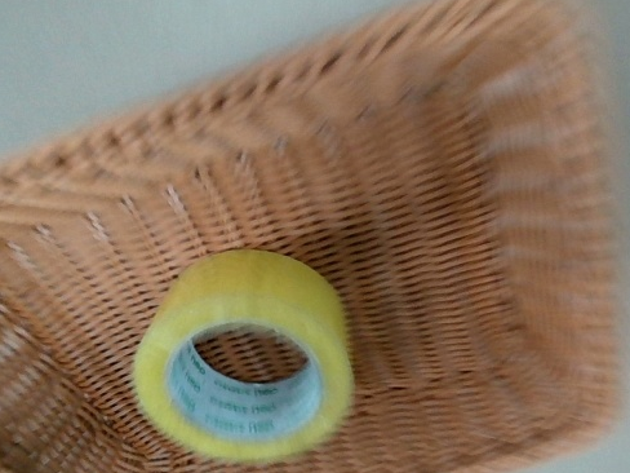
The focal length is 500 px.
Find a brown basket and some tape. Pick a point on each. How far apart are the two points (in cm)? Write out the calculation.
Brown basket: at (420, 154), depth ~ 25.7 cm
Tape: at (225, 418), depth ~ 29.0 cm
Offset in the image plane ~ 17.9 cm
Depth offset = 29.0 - 25.7 = 3.3 cm
Straight-line distance = sqrt(offset in the image plane**2 + depth offset**2) = sqrt(17.9**2 + 3.3**2) = 18.2 cm
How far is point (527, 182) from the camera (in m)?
0.240
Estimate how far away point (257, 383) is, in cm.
32.3
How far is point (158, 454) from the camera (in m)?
0.351
